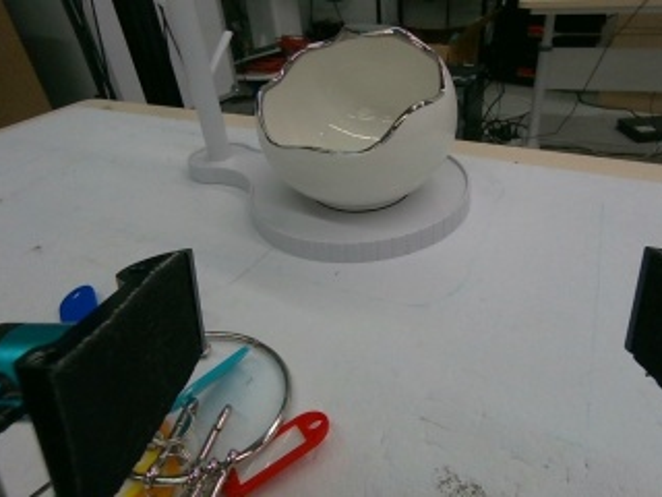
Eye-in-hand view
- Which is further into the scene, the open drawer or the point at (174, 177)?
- The camera can't see the open drawer from here.
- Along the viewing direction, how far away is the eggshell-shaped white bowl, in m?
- About 0.350 metres
